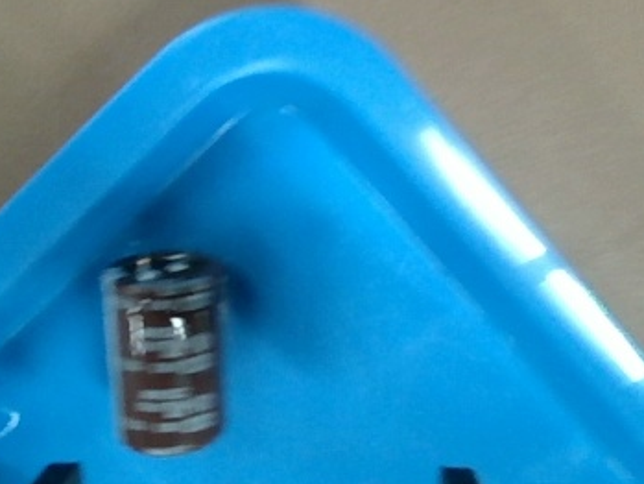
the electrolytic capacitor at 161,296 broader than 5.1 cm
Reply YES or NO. NO
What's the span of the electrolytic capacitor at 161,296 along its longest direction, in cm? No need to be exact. 5 cm
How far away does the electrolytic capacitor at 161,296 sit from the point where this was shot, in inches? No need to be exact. 6 in
